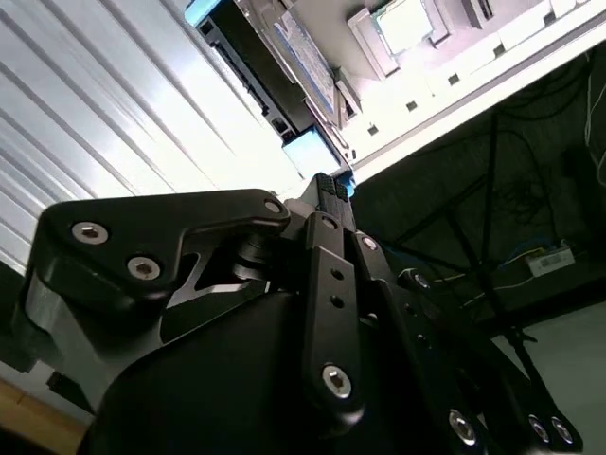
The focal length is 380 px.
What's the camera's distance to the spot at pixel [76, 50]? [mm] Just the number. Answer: 319
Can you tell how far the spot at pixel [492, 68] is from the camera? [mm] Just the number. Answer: 313
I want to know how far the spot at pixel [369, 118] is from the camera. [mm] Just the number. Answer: 341
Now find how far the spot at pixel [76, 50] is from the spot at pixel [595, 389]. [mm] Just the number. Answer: 1749
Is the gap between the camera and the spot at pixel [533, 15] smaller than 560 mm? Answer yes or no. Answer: yes
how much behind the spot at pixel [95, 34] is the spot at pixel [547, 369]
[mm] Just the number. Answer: 1138
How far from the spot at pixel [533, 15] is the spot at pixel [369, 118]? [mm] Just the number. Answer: 146
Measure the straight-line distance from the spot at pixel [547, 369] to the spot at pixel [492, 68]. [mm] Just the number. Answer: 1554
